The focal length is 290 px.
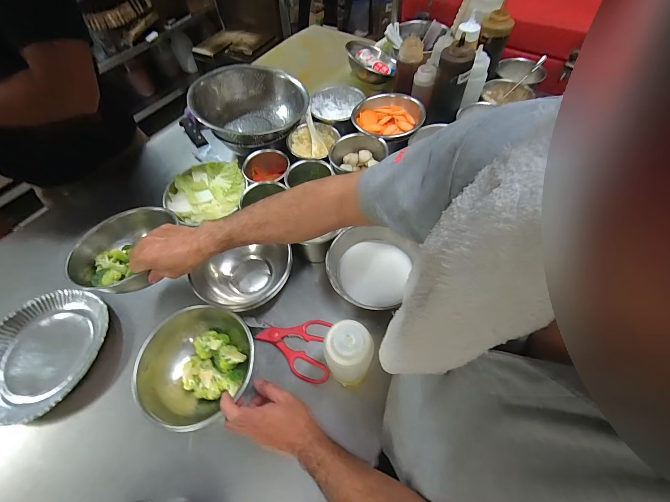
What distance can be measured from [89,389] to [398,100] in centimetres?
81.4

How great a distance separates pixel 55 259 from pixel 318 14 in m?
2.126

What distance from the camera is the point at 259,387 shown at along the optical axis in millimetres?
444

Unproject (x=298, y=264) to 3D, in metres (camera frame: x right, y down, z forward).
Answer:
(-0.074, 0.026, 0.585)

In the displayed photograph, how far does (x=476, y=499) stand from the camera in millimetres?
224

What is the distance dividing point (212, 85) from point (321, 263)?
1.549 ft

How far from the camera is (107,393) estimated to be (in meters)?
0.490

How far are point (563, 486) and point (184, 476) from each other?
1.570ft

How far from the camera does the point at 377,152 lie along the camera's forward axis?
63.7 cm

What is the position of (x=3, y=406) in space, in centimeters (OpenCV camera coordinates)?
(-51.9, 24.3, 45.8)

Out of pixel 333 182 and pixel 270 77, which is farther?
pixel 270 77

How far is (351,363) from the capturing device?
34.2 cm

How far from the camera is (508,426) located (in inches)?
7.80

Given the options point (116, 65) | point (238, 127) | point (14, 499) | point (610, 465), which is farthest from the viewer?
point (116, 65)

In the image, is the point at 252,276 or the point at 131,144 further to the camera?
the point at 131,144

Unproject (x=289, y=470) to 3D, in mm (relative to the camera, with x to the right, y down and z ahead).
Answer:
(-66, 318, 423)

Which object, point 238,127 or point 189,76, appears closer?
point 238,127

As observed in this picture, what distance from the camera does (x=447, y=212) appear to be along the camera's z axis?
0.253 m

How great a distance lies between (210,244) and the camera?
41.0 cm

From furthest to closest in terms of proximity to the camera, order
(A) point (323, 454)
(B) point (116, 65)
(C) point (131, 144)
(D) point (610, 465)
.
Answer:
(B) point (116, 65) → (C) point (131, 144) → (A) point (323, 454) → (D) point (610, 465)

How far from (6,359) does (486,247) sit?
75.7 centimetres

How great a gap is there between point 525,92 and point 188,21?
7.262 ft

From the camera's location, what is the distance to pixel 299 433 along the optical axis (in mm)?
394
